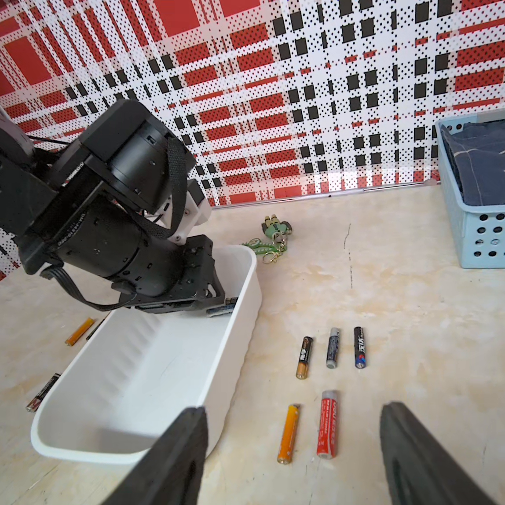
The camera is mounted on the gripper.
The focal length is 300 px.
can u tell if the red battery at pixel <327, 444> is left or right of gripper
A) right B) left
A)

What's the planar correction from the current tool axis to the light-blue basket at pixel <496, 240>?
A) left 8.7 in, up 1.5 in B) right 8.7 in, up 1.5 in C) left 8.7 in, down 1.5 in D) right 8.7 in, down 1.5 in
D)

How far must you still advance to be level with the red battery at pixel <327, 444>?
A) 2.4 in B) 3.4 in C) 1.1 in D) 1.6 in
B)

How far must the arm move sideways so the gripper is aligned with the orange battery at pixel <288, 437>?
left 0.1 in

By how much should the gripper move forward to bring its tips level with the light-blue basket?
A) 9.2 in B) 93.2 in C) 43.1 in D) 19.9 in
A)

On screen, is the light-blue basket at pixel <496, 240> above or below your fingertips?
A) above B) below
A)

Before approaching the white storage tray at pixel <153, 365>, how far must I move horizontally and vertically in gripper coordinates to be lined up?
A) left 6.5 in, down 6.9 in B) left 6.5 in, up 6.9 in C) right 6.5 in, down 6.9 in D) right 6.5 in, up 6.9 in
A)

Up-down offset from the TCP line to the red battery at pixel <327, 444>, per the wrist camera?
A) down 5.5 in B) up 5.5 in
A)

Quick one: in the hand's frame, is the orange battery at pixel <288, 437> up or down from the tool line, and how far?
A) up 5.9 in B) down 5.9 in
B)

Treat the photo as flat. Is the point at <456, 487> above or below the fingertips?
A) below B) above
A)

